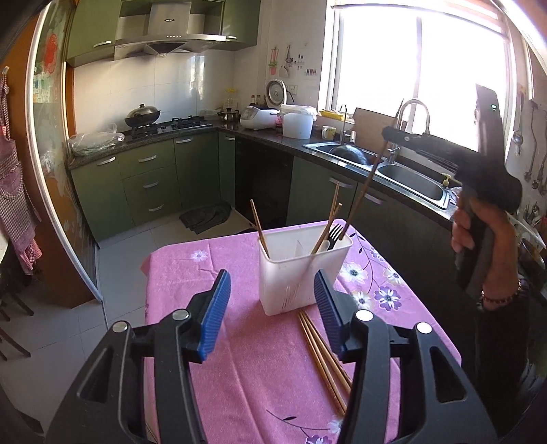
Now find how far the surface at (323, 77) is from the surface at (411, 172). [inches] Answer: 39.6
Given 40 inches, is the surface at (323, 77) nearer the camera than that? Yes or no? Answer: no
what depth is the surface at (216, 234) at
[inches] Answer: 66.2
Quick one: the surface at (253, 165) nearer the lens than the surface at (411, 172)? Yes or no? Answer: no
